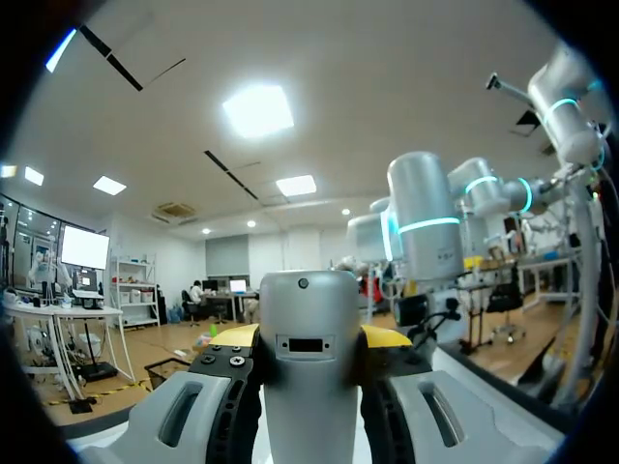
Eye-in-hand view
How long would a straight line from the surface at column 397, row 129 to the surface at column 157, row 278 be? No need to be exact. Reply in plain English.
The Euclidean distance from the surface at column 397, row 129 to the surface at column 157, row 278 measures 5.7m.

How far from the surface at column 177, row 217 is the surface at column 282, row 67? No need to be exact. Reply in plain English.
distance from the surface at column 282, row 67 to the surface at column 177, row 217 is roughly 4.2m

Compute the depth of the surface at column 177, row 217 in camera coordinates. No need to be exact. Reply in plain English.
The range from the camera to the surface at column 177, row 217 is 4.0m.

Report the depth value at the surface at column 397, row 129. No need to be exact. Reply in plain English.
The distance between the lens and the surface at column 397, row 129 is 2.1m.

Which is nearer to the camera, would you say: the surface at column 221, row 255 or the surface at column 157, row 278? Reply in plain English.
The nearer to the camera, of the surface at column 221, row 255 and the surface at column 157, row 278, is the surface at column 157, row 278.

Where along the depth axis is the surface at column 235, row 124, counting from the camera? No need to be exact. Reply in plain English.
From the viewpoint of this photo, the surface at column 235, row 124 is 1.8m away.

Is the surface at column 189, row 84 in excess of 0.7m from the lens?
yes

